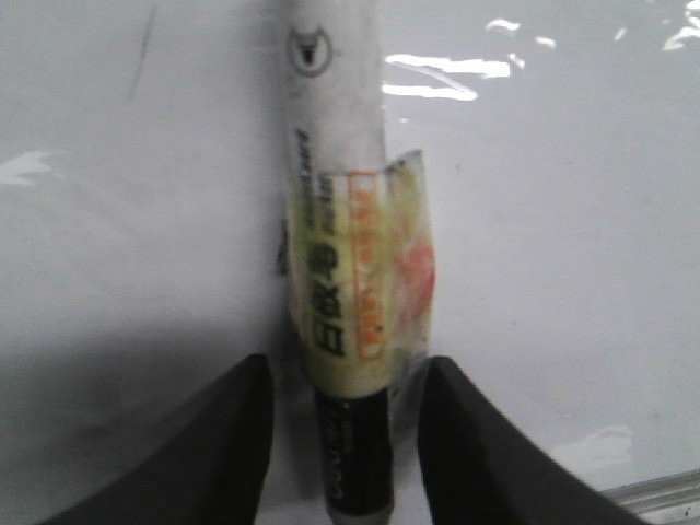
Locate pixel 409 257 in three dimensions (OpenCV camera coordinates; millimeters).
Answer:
(11, 3, 98)

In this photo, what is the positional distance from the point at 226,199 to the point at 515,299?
0.069 meters

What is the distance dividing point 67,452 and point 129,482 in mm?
68

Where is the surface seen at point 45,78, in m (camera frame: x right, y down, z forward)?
(-0.057, -0.030, 0.101)

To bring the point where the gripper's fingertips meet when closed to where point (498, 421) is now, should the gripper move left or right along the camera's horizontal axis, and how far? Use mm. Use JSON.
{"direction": "right", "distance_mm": 24}

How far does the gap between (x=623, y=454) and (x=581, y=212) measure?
0.070 metres

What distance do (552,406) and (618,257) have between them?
41 millimetres

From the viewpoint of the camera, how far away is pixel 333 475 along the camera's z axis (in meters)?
0.106

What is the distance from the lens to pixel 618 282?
12.8 centimetres

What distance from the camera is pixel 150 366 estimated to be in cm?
12.0

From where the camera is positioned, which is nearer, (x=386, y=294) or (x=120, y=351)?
(x=386, y=294)

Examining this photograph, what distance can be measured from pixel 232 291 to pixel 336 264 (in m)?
0.037

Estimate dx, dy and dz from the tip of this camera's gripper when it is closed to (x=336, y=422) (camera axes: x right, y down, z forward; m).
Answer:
(-0.002, 0.001, -0.016)

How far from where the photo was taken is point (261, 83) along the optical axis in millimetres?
105

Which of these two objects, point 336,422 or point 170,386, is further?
point 170,386

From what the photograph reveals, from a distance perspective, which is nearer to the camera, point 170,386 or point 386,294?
point 386,294

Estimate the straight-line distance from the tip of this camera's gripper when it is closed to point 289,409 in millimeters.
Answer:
19

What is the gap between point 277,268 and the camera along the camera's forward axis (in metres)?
0.117

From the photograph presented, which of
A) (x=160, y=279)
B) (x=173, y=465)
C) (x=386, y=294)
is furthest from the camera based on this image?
(x=160, y=279)

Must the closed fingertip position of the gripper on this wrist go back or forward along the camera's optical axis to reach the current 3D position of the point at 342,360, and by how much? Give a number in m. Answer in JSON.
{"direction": "back", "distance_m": 0.021}

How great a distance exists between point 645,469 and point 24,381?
0.156 m

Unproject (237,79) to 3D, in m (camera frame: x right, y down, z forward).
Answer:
(-0.022, -0.031, 0.105)

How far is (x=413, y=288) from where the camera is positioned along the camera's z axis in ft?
0.337

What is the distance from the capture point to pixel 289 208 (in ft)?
0.306

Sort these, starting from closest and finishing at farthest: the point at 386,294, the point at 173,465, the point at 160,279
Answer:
the point at 173,465
the point at 386,294
the point at 160,279

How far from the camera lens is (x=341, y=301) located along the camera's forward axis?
92 mm

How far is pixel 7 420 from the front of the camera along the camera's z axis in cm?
11.9
